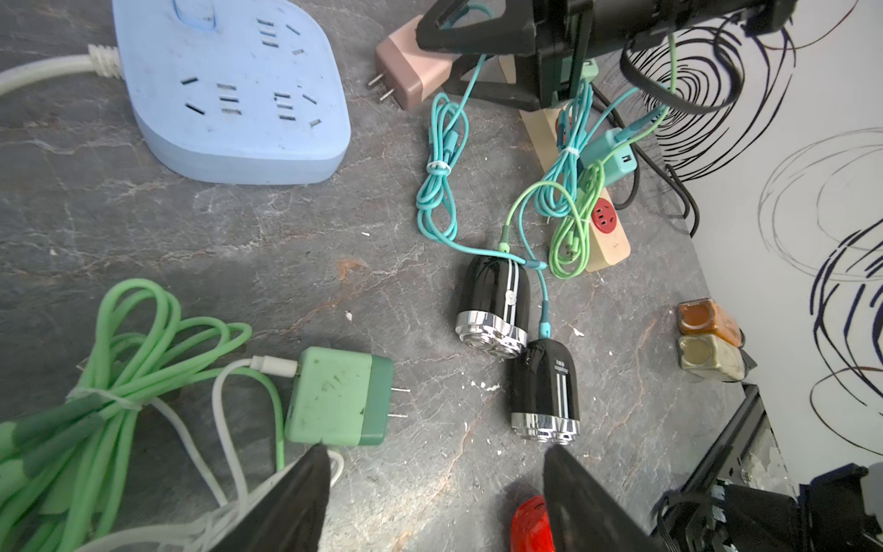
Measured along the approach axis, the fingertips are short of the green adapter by 4.4 cm.
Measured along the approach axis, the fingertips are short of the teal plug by 22.9 cm.
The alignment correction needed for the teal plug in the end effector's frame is 16.1 cm to the right and 5.3 cm up.
